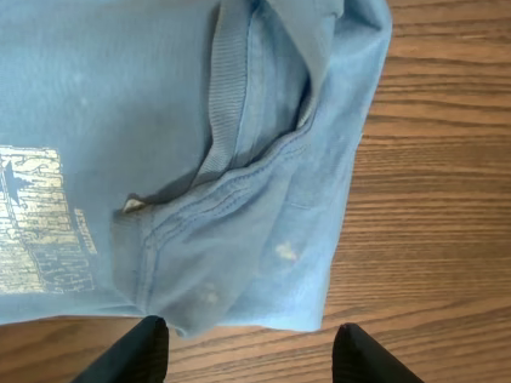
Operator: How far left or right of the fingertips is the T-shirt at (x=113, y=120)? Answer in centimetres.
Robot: left: 6.2
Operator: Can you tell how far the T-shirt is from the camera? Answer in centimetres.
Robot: 17.4
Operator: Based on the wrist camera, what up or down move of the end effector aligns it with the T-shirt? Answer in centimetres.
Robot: up: 2.7
